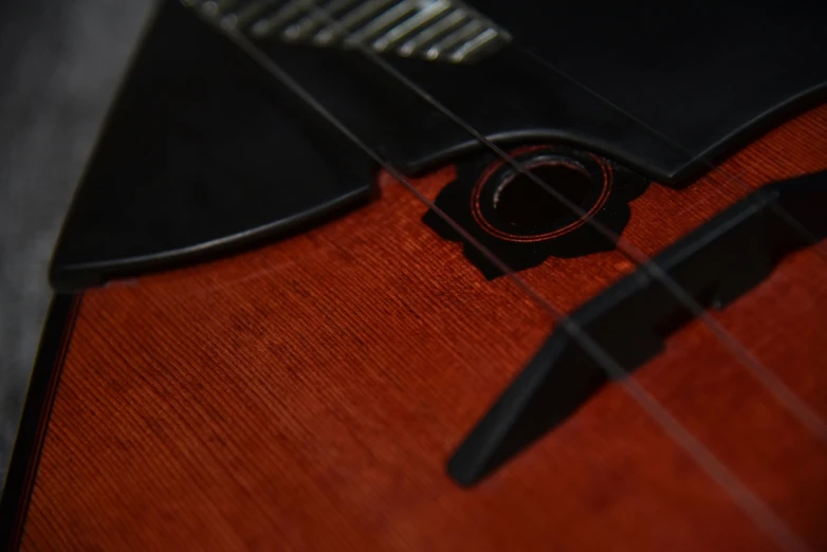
**How far is the sound hole ring from me, looking through this camera in cm?**
~23.1 centimetres

**How far do you reckon the sound hole ring seen at (534, 162) is from the round sound hole seen at (538, 201) in cm?**
~0.8 centimetres

**What distance separates point (11, 288) from the camera in cm?**
~29.1 centimetres

**In terms of distance to the camera, which is greater: the sound hole seen at (538, 198) or point (638, 410)?**
The sound hole seen at (538, 198)

**What's the depth to the round sound hole seen at (538, 201) in cm?**
~23.3 centimetres

**Could you estimate how far point (818, 186) is from the camera in cm?**
~20.3 centimetres

**Find the depth of point (822, 350). Answer in cm.**
~19.2 centimetres

